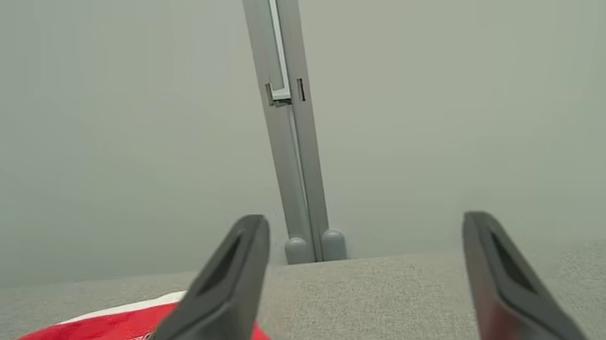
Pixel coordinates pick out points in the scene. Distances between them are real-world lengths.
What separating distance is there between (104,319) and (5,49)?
1.721 ft

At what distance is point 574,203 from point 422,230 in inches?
9.67

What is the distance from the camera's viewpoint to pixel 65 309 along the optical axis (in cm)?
45.0

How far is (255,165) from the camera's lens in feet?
2.52

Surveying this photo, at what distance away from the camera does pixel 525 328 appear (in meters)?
0.08

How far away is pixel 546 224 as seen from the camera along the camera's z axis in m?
0.76

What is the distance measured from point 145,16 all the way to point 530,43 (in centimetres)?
53.8

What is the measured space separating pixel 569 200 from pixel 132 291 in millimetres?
652

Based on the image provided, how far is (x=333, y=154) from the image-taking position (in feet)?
2.50

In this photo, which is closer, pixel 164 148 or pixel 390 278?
pixel 390 278

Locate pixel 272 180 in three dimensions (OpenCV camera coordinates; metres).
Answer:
(-0.046, 0.017, 0.774)

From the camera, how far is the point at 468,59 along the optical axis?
71.2cm

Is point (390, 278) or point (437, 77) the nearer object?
point (390, 278)

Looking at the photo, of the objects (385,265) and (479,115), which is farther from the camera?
(479,115)

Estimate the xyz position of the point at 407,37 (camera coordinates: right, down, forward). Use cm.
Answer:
(15.0, -18.7, 71.0)

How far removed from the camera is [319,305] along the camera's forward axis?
0.40 m

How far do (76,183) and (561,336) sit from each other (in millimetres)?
824

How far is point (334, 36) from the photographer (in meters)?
0.72

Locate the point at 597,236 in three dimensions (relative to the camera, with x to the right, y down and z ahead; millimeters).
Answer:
(480, 106, 752)

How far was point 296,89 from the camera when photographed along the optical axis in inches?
29.02

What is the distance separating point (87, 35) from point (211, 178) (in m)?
0.26
